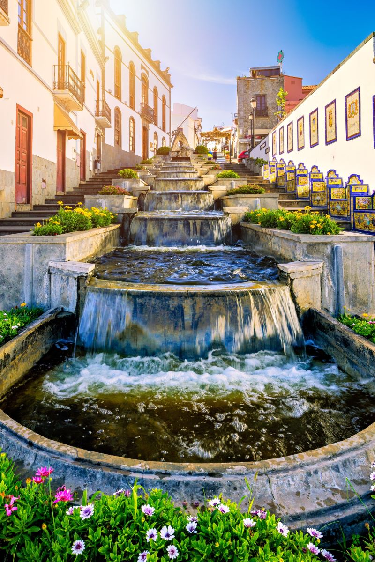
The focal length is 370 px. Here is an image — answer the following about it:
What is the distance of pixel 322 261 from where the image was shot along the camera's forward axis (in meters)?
5.62

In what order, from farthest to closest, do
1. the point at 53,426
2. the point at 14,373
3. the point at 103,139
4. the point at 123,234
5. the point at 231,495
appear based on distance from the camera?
1. the point at 103,139
2. the point at 123,234
3. the point at 14,373
4. the point at 53,426
5. the point at 231,495

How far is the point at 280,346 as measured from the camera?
4.84m

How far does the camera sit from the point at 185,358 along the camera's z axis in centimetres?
468

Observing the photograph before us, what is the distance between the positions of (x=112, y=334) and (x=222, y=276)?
2.29 metres

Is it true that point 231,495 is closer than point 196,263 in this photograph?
Yes

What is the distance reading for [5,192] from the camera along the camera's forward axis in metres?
11.1

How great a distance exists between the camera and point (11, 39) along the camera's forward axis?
10.9m

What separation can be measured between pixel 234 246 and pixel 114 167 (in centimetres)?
1755

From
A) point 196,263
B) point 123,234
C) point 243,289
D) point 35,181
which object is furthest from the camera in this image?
point 35,181

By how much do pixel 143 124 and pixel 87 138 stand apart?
42.2 ft

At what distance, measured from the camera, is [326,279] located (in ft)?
18.3

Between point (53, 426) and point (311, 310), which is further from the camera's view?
point (311, 310)

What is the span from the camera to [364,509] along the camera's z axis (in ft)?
6.74

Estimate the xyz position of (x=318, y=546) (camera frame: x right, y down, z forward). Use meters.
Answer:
(0.69, 1.39, 1.93)

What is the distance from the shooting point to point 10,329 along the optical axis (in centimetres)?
431

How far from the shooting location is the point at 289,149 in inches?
824

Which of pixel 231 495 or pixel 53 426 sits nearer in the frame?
pixel 231 495

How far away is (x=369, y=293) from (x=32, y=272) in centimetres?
509

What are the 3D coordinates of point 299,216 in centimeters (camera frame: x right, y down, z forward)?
(222, -128, 731)

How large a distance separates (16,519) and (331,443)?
2.40 metres

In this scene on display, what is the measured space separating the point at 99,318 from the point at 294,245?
3.40 metres

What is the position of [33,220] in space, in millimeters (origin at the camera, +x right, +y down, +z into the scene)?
(-4506, -1768, 10805)
